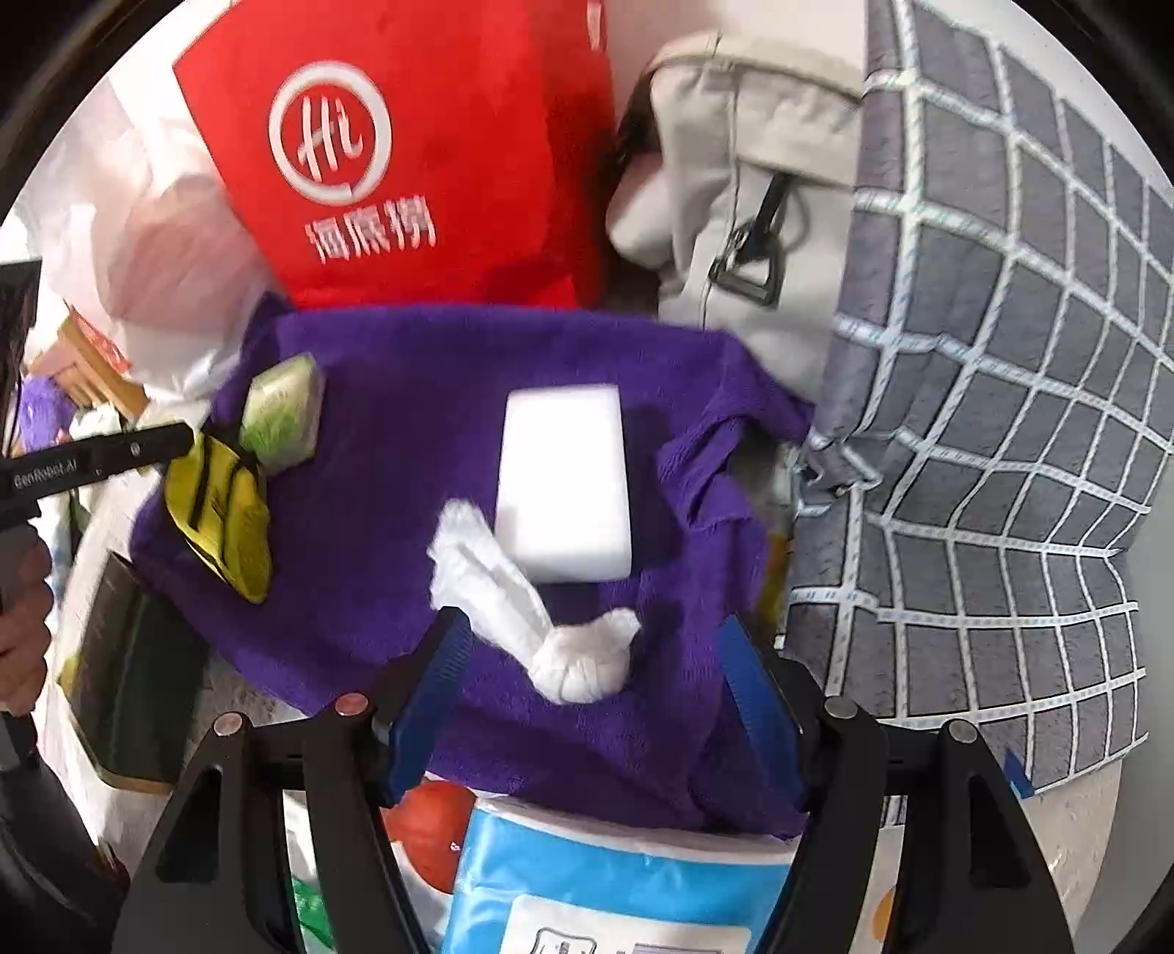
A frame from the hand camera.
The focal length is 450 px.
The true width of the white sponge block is 5 centimeters.
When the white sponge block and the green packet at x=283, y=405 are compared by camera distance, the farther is the green packet.
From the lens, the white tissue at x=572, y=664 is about 14 centimeters away.
